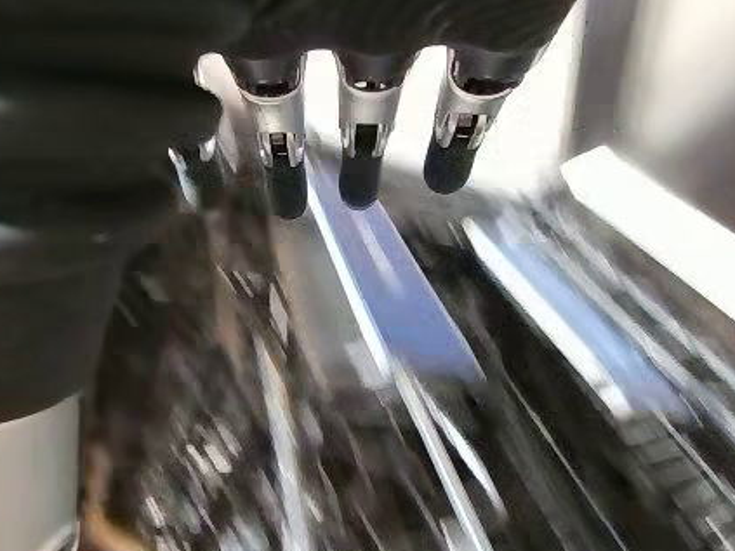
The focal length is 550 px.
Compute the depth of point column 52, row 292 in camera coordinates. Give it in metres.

0.06

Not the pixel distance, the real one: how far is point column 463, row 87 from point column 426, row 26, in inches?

2

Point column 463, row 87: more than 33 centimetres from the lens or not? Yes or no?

no

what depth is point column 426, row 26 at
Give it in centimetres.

8

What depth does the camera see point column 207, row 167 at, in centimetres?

16

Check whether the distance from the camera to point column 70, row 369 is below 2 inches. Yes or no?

no

